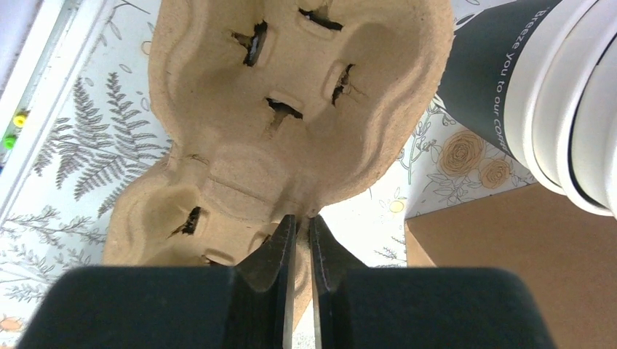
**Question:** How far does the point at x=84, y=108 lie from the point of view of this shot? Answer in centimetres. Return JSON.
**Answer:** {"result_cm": 18.9}

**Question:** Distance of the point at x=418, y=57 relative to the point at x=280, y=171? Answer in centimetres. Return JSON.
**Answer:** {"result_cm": 6.4}

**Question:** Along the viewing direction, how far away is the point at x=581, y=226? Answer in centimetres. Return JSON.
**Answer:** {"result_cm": 22.5}

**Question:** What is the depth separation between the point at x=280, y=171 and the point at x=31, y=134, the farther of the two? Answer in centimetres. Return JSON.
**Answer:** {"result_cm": 6.5}

